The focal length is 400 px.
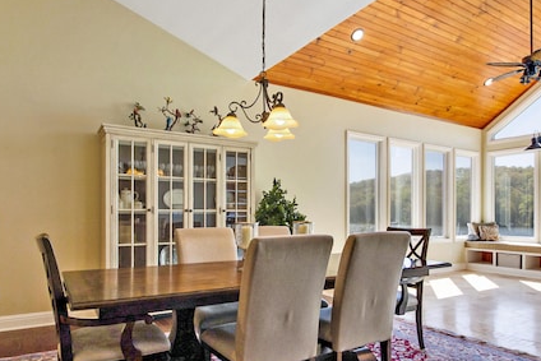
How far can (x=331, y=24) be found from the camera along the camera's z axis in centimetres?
457

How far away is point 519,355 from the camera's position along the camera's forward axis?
2.86 m

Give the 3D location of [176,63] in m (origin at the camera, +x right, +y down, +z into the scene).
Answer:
(-1.04, -1.30, 4.72)

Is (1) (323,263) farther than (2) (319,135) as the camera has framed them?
No

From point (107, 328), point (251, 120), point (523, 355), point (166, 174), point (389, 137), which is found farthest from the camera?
point (389, 137)

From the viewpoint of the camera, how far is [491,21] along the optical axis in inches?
207

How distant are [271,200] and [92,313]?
2285mm

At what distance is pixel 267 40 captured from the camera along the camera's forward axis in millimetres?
4624

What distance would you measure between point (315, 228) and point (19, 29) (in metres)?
3.95

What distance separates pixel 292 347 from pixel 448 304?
337 cm

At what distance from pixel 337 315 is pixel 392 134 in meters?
4.85

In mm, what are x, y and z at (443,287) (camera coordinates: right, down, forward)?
(2524, 1567, 5615)

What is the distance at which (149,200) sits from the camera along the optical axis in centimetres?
409

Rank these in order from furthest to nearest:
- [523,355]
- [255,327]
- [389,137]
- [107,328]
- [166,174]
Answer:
1. [389,137]
2. [166,174]
3. [523,355]
4. [107,328]
5. [255,327]

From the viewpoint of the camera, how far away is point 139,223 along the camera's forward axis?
4.08 meters

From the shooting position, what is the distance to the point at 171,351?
2276 millimetres

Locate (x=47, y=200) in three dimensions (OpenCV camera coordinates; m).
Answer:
(-2.15, 0.21, 4.04)

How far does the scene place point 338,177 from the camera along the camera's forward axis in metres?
5.84

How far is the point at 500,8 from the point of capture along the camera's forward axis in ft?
16.7

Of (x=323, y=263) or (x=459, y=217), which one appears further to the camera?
(x=459, y=217)

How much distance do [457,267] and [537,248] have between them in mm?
1389

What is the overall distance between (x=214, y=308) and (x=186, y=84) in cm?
284
